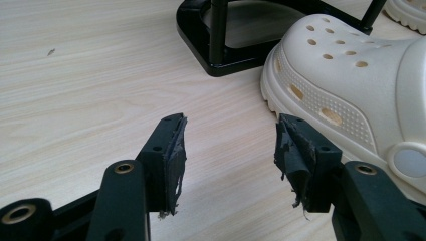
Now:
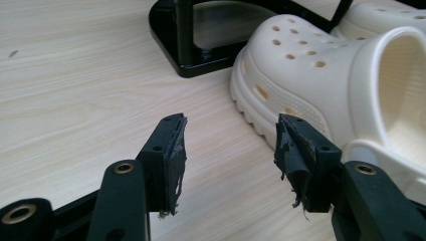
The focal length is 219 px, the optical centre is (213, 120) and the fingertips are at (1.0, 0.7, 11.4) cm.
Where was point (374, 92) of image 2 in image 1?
[425, 94]
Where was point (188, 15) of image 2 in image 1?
[222, 14]
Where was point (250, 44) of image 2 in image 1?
[283, 44]
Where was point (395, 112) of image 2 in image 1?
out of view
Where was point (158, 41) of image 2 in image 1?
[186, 40]
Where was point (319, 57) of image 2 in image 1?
[360, 57]
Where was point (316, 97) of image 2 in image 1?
[358, 98]
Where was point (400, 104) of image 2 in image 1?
out of view
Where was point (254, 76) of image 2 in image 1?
[289, 76]
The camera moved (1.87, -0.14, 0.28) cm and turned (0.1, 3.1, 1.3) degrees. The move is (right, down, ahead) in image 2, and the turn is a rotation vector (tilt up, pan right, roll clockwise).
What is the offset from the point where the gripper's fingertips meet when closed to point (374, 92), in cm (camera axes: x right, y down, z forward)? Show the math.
Match in image 1: (425, 94)
Lens distortion: small
Corrected for the turn = (425, 94) rotated by (-0.1, -3.1, -1.3) degrees = (403, 91)
Parallax in x = 403 - 374 = 29 px
Pixels from centre = 403 - 213 = 190 px
Depth = (focal length * move right - pixels from centre * move ahead) / parallax = (219 * 1.87 - 190 * 0.28) / 29 = (409.53 - 53.2) / 29 = 356.33 / 29 = 12.3 cm
Right of the camera ≈ 9.2 cm
Down from the camera ≈ -1.6 cm
From the fingertips = (right, down, depth) - fingertips = (9.2, -1.6, 12.3) - (1.0, 0.7, 11.4) = (8.2, -2.3, 0.9) cm
Between the fingers? no
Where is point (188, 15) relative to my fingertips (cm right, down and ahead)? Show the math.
Match in image 1: (222, 14)
Lens distortion: small
Corrected for the turn = (222, 14) rotated by (-0.1, -3.1, -1.3) degrees = (208, 14)
Parallax in x = 208 - 188 = 20 px
Pixels from centre = 208 - 213 = -5 px
Depth = (focal length * move right - pixels from centre * move ahead) / parallax = (219 * 1.87 - (-5) * 0.28) / 20 = (409.53 - (-1.4)) / 20 = 410.93 / 20 = 20.5 cm
Right of the camera = (x - centre x) * depth / focal length = (188 - 213) * 20.5 / 219 = -2.3 cm
Down from the camera = (y - centre y) * depth / focal length = (15 - 120) * 20.5 / 219 = -9.8 cm
From the fingertips = (right, down, depth) - fingertips = (-2.3, -9.8, 20.5) - (1.0, 0.7, 11.4) = (-3.3, -10.5, 9.1) cm
Between the fingers? no
